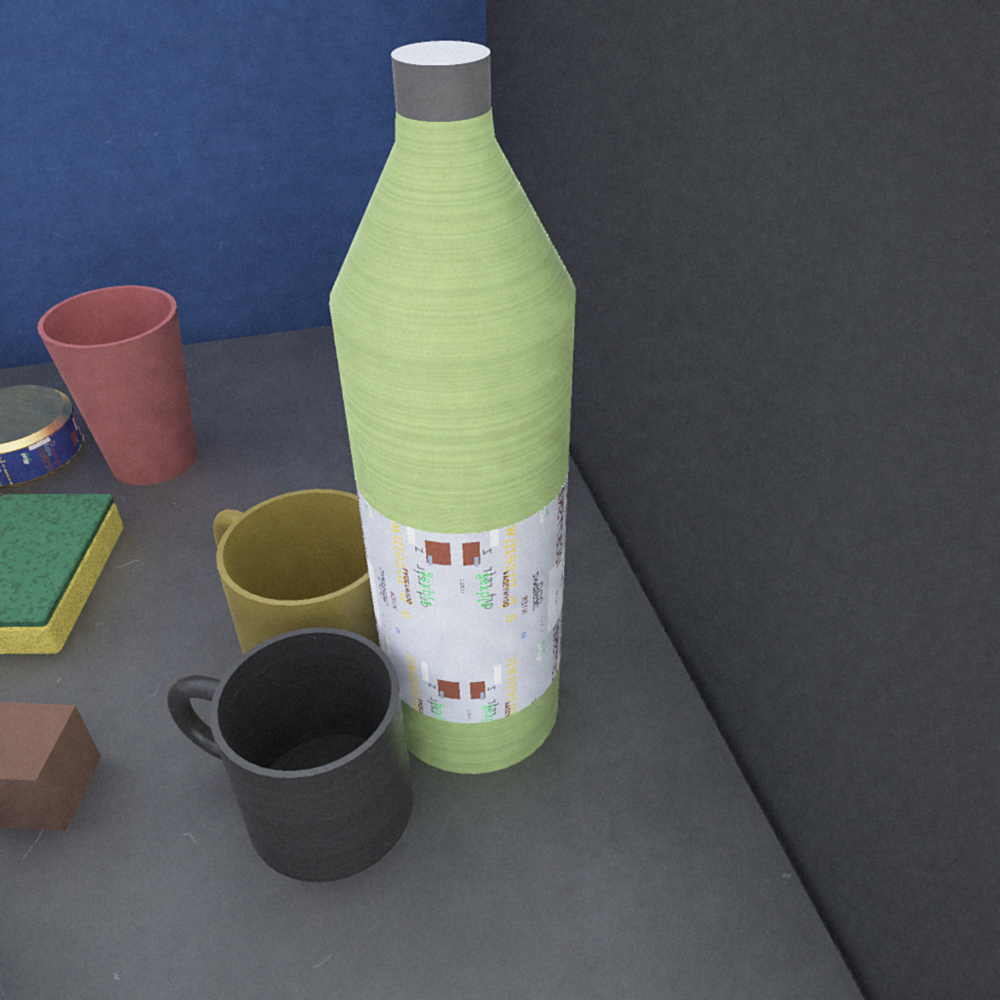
Need to know if the bottle at pixel column 459, row 420 is further from the camera than the cup at pixel column 126, row 378. -> No.
Need to know if the point at column 616, row 554 is further from the camera than the mug at pixel column 306, row 726. -> Yes.
Need to know if the point at column 962, row 806 is further from the camera than the point at column 99, row 418. -> No.
Need to know if the point at column 319, row 744 is further from the camera than the sponge at pixel column 50, row 564. -> No.
Need to know if the point at column 888, row 587 is further from the camera than the point at column 958, row 458. -> Yes.
i need the depth for the point at column 263, row 45 -> 653 millimetres.
The point at column 962, row 806 to the point at column 99, row 418, how far? -> 519 millimetres.
